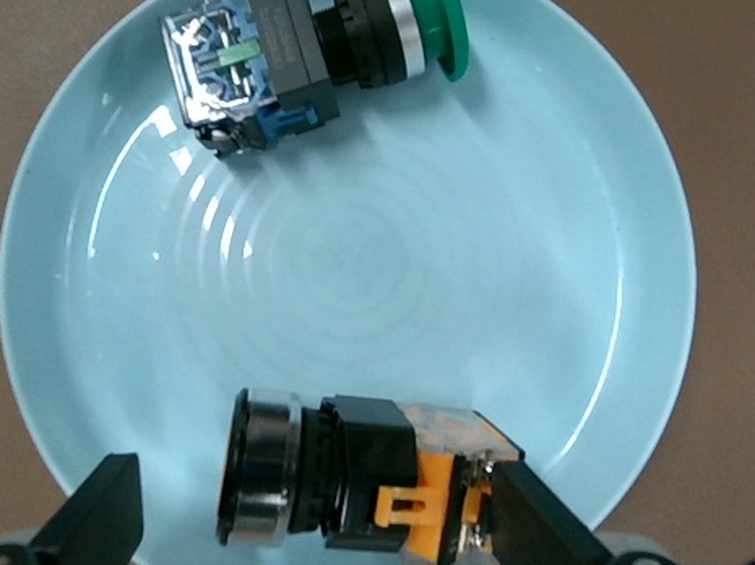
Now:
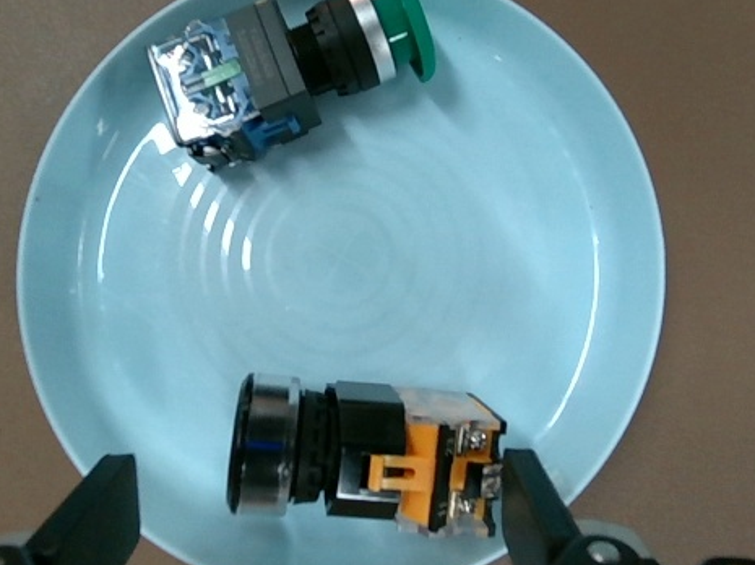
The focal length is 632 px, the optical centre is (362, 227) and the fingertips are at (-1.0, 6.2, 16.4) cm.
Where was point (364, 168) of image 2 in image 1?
[381, 166]
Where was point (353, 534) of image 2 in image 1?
out of view
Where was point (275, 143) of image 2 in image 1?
[288, 133]
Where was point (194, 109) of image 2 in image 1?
[206, 89]
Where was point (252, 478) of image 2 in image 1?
[248, 507]
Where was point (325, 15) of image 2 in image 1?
[355, 0]
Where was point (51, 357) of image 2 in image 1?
[30, 345]
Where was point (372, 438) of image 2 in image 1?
[380, 467]
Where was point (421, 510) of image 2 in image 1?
[430, 545]
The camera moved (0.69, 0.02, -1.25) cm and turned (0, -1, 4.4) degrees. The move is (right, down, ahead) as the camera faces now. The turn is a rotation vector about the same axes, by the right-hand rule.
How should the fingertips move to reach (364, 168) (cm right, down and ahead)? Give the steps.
Match in image 1: (381, 166)
Lens distortion: small
Corrected for the turn = (381, 166) rotated by (0, 1, -4.4) degrees = (387, 164)
Disparity in x = 387 − 364 = 23 px
Pixels from centre = 387 − 362 = 25 px
Depth = (focal length × move right − pixels from centre × move ahead) ÷ disparity = (632 × 0.69 − 25 × (-1.25)) ÷ 23 = (436.08 − (-31.25)) ÷ 23 = 467.33 ÷ 23 = 20.3 cm
Right of the camera = (x − centre x) × depth ÷ focal length = (364 − 362) × 20.3 ÷ 632 = 0.1 cm
Down from the camera = (y − centre y) × depth ÷ focal length = (168 − 227) × 20.3 ÷ 632 = -1.9 cm
Offset = (right, down, depth) − fingertips = (0.1, -1.9, 20.3) − (-1.0, 6.2, 16.4) = (1.1, -8.1, 3.9) cm
Between the fingers? no
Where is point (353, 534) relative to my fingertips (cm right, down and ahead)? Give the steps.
Match in image 1: out of view, so can't triangulate
Estimated depth ≈ 17.4 cm
Right of the camera = (x − centre x) × depth ÷ focal length = (353 − 362) × 17.4 ÷ 632 = -0.2 cm
Down from the camera = (y − centre y) × depth ÷ focal length = (534 − 227) × 17.4 ÷ 632 = 8.5 cm
Offset = (right, down, depth) − fingertips = (-0.2, 8.5, 17.4) − (-1.0, 6.2, 16.4) = (0.8, 2.3, 1.0) cm
Between the fingers? no
